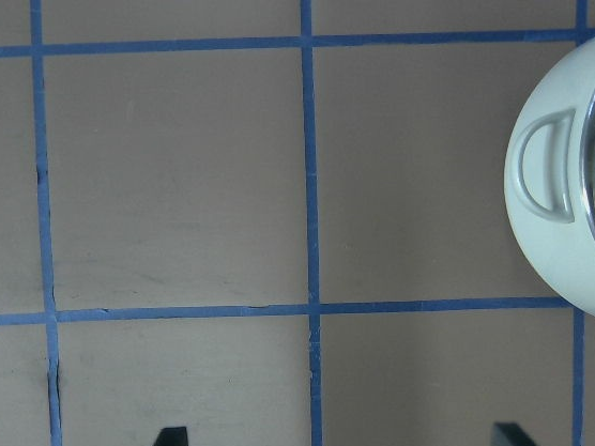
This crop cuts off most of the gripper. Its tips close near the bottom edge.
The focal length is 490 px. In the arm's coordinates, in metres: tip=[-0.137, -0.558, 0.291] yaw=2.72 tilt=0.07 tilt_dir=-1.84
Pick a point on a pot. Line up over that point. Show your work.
Pot: pixel (551, 214)
Where the gripper would land: (314, 309)
Error right in the picture ≈ 0.153 m
Error up in the picture ≈ 0.080 m
Picture right, in the arm's axes = (cos(yaw), sin(yaw)) = (cos(2.72), sin(2.72)) = (-0.912, 0.409)
Picture up, in the arm's axes = (-sin(yaw), cos(yaw)) = (-0.409, -0.912)
Move = error right × picture right + error up × picture up = 0.153 × (-0.912, 0.409) + 0.080 × (-0.409, -0.912) = (-0.172, -0.010) m
Goal = tip + move = (-0.137, -0.558) + (-0.172, -0.010) = (-0.309, -0.568) m
Distance to move = √((-0.172)² + (-0.010)²) = 0.172 m
Already lined up (within 0.02 m)? 0.172 ≥ 0.02, so no
